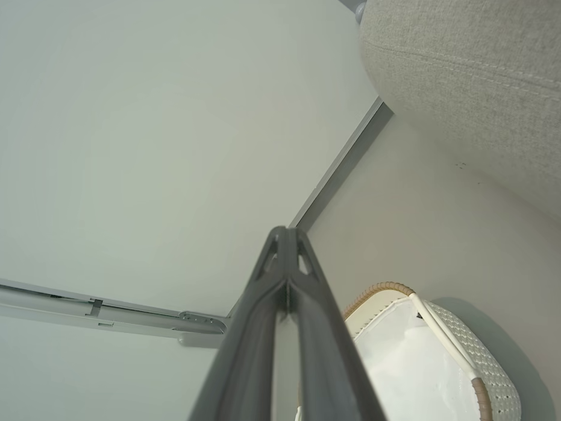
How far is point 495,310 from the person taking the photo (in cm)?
42.5

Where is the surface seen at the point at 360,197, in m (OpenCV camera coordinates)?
(0.203, -0.033, 0.756)

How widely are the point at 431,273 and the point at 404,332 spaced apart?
0.12 metres

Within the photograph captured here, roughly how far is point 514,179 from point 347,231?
511 millimetres

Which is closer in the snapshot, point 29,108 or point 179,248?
point 29,108

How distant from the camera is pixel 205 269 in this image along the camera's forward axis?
0.88 metres

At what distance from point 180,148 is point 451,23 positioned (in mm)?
564

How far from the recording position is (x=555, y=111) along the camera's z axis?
0.16 meters

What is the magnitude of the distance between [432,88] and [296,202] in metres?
0.57

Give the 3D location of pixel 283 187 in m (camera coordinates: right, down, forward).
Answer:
(0.008, -0.059, 0.779)

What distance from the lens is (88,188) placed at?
66.2cm

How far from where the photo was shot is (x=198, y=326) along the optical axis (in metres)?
0.96

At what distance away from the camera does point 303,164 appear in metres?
0.75

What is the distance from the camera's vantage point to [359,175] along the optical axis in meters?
0.79

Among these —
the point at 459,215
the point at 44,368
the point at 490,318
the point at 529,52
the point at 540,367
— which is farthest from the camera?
the point at 44,368

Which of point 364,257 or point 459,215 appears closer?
point 459,215

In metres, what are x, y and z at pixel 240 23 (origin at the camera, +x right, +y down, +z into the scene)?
(-0.075, -0.354, 0.555)

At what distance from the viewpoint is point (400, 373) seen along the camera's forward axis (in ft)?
1.53

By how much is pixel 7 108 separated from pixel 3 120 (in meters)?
0.03

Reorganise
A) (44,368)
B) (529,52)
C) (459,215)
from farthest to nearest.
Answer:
(44,368) > (459,215) > (529,52)

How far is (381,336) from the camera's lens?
487 mm

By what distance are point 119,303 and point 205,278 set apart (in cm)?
27.0

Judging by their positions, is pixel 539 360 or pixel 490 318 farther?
pixel 490 318
